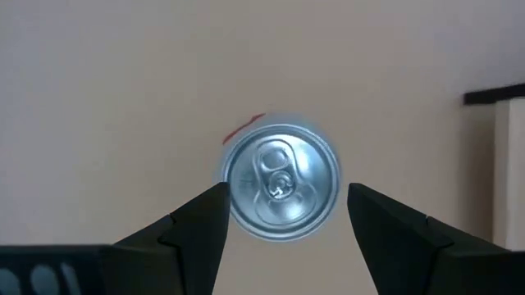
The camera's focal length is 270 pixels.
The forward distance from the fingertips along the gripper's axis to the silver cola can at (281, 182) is 0.011 metres.
